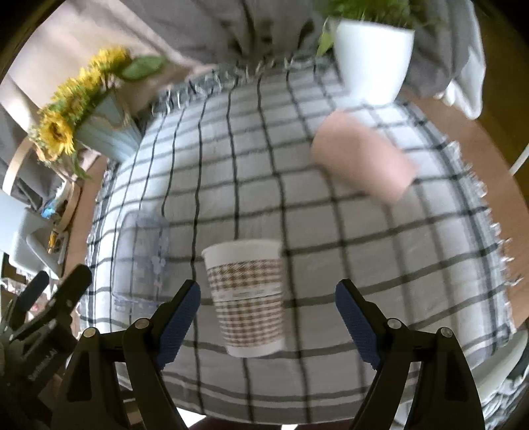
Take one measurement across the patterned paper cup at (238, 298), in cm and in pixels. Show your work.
Physical size: about 5.6 cm
Endpoints: (213, 300), (282, 296)
Apparent size = sqrt((282 - 213)^2 + (300 - 296)^2) = 69 px
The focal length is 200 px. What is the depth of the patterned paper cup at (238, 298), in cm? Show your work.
Depth = focal length * physical size / apparent size = 200 * 5.6 / 69 = 16.2 cm
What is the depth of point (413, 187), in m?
0.200
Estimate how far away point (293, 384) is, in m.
0.155
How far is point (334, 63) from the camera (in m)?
0.319
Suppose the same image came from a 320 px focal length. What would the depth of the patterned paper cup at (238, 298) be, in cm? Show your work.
Depth = focal length * physical size / apparent size = 320 * 5.6 / 69 = 26.0 cm
